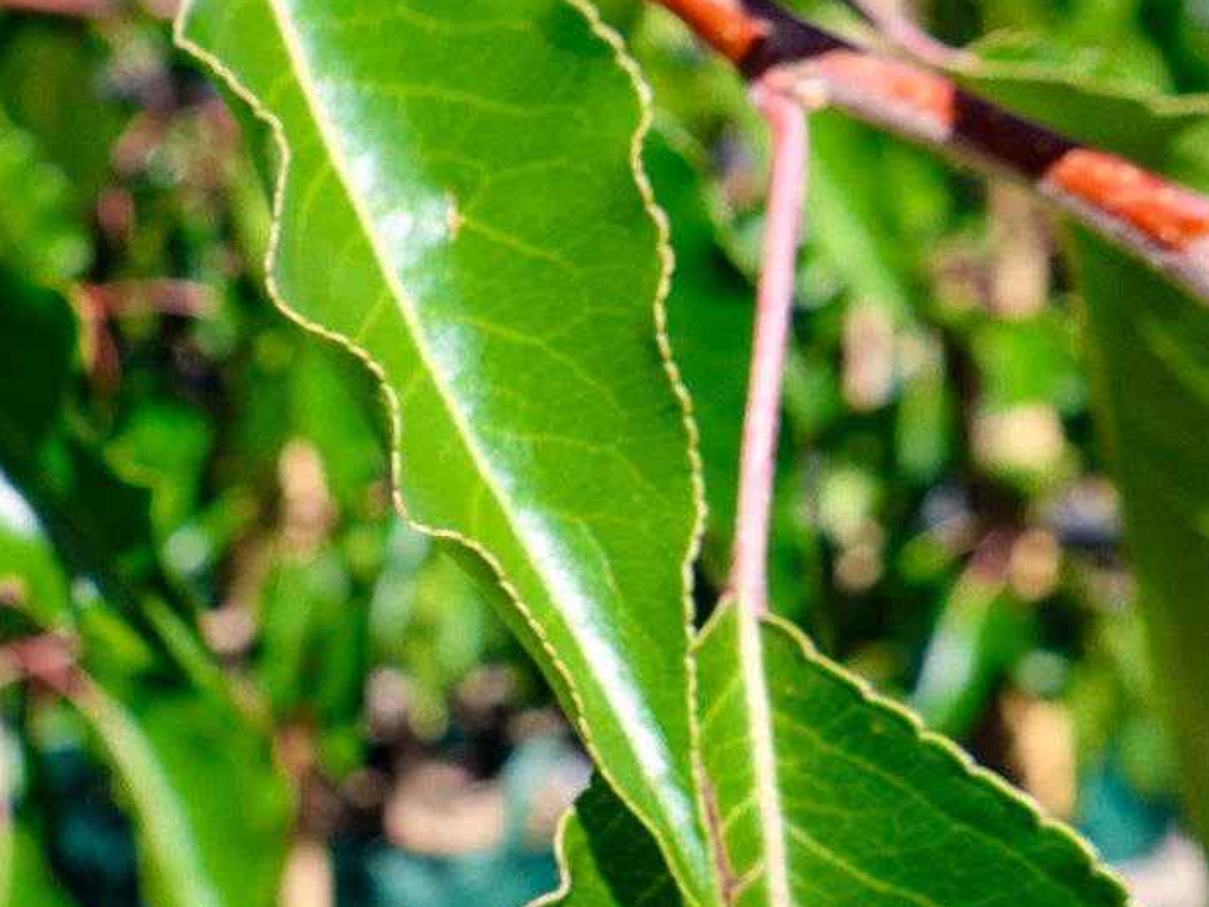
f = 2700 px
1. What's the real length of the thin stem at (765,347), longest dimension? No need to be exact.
3 cm
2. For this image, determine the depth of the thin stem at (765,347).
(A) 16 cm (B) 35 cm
(A)
